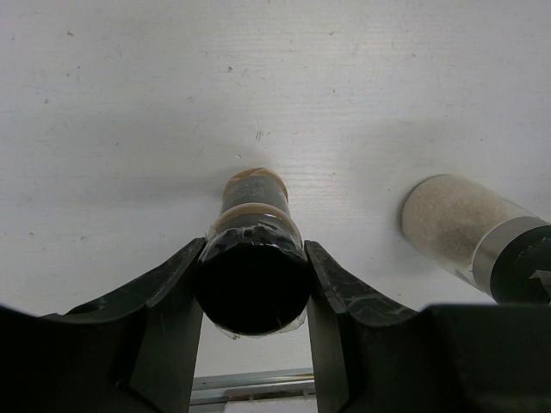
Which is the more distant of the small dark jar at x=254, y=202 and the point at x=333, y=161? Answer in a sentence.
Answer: My answer is the point at x=333, y=161.
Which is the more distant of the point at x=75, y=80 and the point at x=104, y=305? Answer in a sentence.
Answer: My answer is the point at x=75, y=80.
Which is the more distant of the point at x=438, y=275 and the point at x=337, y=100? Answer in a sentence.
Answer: My answer is the point at x=438, y=275.
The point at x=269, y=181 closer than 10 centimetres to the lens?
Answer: Nope
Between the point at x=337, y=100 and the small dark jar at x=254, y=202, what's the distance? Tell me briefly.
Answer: Approximately 11.9 centimetres.
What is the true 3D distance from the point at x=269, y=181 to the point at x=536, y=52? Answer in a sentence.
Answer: It's about 20.5 centimetres.
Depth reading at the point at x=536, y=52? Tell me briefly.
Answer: Close to 22.8 centimetres.
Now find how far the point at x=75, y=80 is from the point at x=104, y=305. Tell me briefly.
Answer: Roughly 18.3 centimetres in a straight line.
